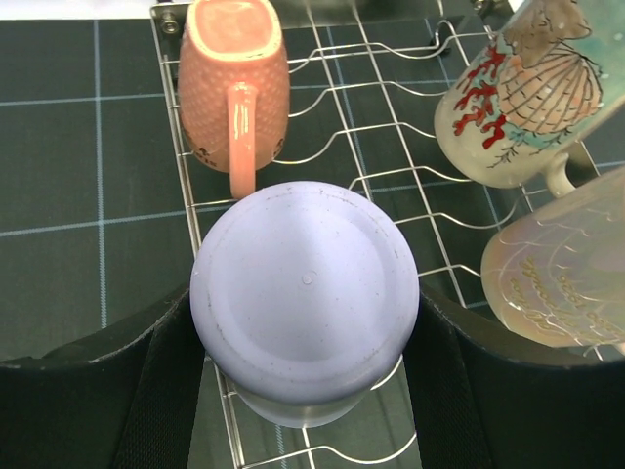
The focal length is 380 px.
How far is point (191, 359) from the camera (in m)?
0.119
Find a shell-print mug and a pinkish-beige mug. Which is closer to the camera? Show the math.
Shell-print mug: at (543, 85), depth ≈ 20.2 cm
Pinkish-beige mug: at (232, 73), depth ≈ 17.9 cm
Compare the depths: 17.9 < 20.2
Closer: pinkish-beige mug
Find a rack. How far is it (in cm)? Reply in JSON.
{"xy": [168, 17], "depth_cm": 26.0}
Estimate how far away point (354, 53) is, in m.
0.364
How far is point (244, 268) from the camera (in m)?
0.107
